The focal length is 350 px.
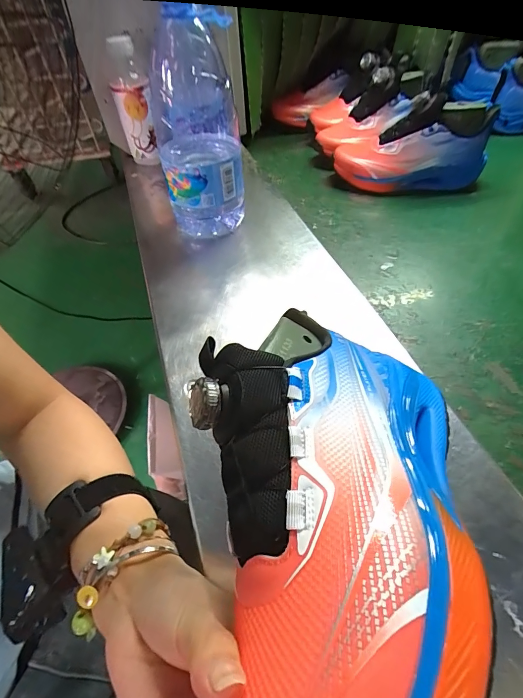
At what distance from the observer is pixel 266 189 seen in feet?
1.801

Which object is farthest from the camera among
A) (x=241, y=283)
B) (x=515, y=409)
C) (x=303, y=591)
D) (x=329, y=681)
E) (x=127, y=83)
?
(x=127, y=83)

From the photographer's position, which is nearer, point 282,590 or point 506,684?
point 282,590

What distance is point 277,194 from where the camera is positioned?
1.744 feet

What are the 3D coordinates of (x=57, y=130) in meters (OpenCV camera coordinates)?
(-1.016, -1.085, 1.739)

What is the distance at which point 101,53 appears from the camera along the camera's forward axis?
0.524 metres

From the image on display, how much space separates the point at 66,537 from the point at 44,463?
2.66 inches

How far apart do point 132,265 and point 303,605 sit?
155.1 cm

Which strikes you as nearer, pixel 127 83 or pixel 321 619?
pixel 321 619

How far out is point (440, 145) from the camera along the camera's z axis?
55.2cm

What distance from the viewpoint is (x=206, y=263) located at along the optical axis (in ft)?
1.562

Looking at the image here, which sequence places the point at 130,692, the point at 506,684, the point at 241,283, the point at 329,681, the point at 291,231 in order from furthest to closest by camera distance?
the point at 291,231 > the point at 241,283 > the point at 506,684 > the point at 130,692 > the point at 329,681

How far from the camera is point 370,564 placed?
0.423 ft

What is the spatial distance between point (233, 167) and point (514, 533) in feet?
1.457

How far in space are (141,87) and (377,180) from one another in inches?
15.73

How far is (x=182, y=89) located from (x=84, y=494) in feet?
1.412

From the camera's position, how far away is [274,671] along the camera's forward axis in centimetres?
12.0

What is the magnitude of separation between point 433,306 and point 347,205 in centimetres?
24.8

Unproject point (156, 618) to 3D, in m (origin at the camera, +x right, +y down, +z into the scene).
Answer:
(-0.052, 0.135, 0.175)

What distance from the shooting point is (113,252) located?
1.554m

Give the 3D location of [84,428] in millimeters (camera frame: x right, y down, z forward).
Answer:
(-150, 67, 296)

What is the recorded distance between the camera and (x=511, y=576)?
227 mm

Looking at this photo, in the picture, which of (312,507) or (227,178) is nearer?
(312,507)
